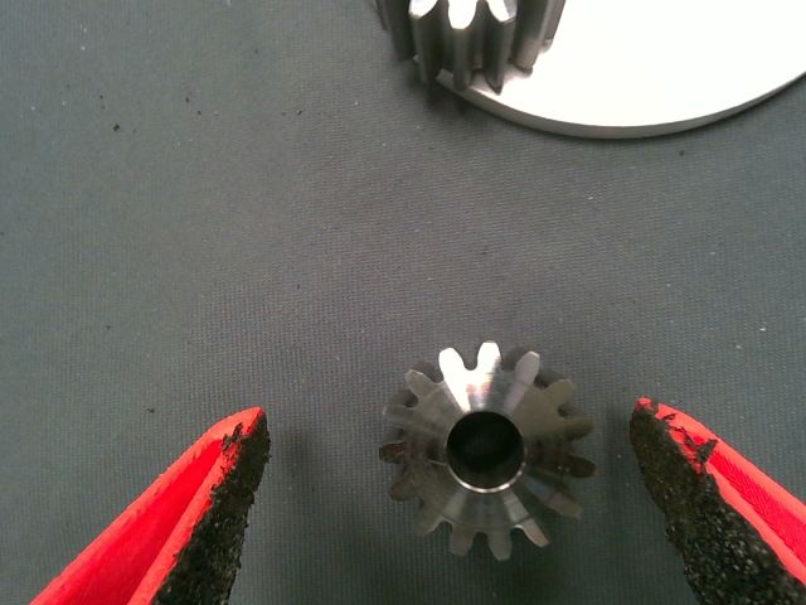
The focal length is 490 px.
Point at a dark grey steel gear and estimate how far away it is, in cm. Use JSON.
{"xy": [474, 466], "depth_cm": 9.8}
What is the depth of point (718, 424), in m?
0.11
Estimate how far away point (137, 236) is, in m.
0.12
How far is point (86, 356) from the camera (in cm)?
12.3
